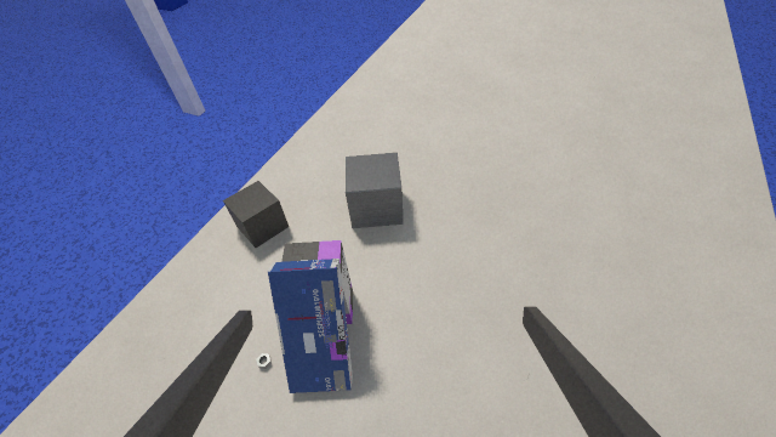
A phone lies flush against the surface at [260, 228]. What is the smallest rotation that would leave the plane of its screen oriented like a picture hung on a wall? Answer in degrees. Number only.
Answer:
0
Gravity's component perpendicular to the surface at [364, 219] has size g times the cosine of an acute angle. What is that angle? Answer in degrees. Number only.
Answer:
90
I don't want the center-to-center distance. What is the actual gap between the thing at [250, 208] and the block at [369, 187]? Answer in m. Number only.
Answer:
0.063
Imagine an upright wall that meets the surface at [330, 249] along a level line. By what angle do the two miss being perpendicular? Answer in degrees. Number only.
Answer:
0
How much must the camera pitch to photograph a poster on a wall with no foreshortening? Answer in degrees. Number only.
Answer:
49
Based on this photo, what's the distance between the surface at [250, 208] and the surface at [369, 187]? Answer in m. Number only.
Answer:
0.112
